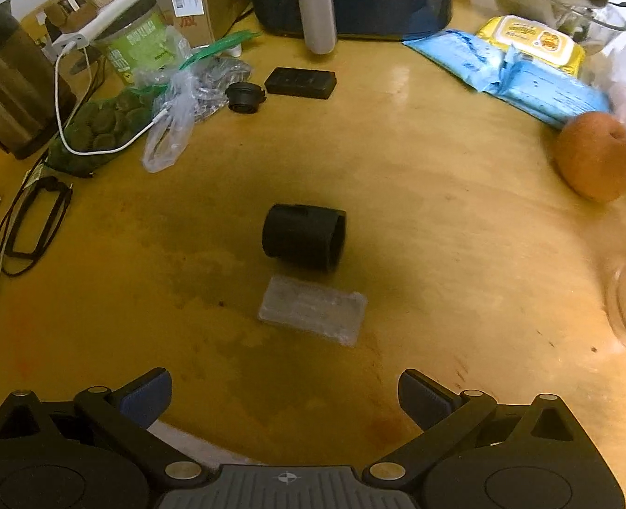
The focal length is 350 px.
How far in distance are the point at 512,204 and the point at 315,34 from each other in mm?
244

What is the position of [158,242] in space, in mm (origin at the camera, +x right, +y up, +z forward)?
(-132, 12, 279)

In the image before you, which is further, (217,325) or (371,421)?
(217,325)

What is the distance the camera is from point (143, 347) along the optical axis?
0.238 m

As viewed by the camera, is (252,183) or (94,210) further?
(94,210)

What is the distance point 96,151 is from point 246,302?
0.829ft

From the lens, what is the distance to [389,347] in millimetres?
215

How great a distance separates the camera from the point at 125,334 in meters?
0.245

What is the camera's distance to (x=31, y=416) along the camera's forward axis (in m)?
0.057

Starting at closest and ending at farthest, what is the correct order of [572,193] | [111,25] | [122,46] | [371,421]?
[371,421] < [572,193] < [111,25] < [122,46]

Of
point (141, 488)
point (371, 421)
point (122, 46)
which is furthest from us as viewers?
point (122, 46)

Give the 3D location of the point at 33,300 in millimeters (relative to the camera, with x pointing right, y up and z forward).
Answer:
(-295, -41, 279)

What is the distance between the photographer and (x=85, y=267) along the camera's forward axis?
0.282 metres

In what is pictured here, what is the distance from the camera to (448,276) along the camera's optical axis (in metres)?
0.230

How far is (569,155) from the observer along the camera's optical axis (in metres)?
0.224

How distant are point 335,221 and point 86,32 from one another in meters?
0.350

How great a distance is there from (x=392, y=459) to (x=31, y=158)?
610 mm

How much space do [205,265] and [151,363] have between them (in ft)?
0.287

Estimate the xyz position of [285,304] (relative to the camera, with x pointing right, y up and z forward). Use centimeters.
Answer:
(-1.8, -3.3, 23.1)

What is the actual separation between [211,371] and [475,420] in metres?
0.192

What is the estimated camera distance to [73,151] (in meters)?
0.312

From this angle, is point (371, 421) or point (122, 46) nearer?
point (371, 421)

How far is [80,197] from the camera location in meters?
0.327
